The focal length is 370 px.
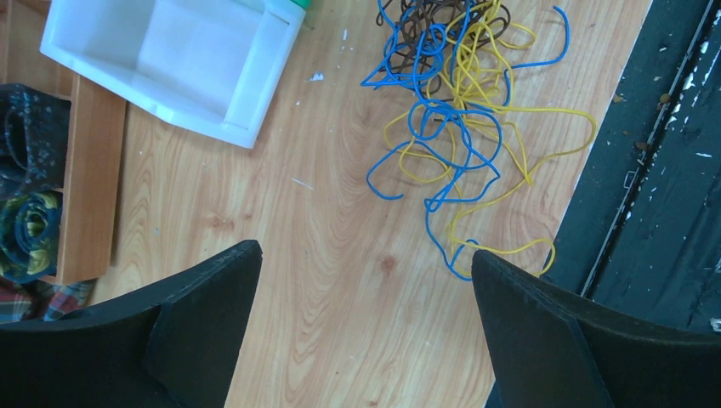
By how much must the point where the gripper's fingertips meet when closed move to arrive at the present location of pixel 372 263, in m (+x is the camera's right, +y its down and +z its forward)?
(0.006, 0.030, 0.172)

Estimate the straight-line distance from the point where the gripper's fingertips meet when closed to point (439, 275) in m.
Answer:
0.173

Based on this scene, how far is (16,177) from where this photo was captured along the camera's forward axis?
0.324 metres

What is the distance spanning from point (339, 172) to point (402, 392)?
0.665 ft

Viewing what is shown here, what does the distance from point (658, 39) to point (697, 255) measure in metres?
0.154

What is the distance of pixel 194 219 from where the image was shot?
36.7cm

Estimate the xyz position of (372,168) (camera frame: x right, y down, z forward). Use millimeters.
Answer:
(5, -32, 299)

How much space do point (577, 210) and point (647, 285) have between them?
0.235 ft

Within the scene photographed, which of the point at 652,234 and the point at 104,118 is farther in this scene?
the point at 104,118

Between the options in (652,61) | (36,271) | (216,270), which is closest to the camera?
(216,270)

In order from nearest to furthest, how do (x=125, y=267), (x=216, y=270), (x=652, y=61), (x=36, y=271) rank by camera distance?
(x=216, y=270) → (x=652, y=61) → (x=36, y=271) → (x=125, y=267)

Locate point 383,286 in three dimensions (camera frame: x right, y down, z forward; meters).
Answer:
(0.015, 0.069, 0.320)

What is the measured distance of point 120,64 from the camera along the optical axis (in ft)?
1.146

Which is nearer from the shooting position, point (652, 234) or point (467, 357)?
point (652, 234)

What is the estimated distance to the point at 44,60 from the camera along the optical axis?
36.8 centimetres

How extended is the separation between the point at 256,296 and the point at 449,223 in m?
0.197

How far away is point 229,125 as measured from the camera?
0.294m

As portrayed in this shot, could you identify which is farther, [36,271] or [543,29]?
[36,271]

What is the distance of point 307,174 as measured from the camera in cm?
33.0

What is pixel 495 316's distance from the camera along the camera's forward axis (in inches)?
4.75

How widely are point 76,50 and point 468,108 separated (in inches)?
13.14

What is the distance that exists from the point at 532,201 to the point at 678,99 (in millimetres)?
118

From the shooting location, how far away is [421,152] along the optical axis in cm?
30.1

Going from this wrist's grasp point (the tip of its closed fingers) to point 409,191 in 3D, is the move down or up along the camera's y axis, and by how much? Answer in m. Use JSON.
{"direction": "up", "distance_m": 0.032}

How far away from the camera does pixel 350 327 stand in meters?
0.332

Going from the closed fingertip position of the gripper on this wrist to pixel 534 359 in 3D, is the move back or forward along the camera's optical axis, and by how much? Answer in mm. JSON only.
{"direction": "back", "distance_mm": 56}

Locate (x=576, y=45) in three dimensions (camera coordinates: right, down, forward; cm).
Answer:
(15.3, -11.8, 26.4)
